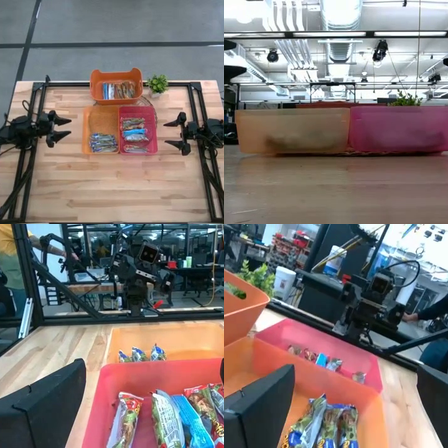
- fingertip line-up move for the red-and-green bars seen at [166, 421]: right: 0.022m / down: 0.136m
- gripper advance to level with the red-and-green bars seen at [166, 421]: 0.108m
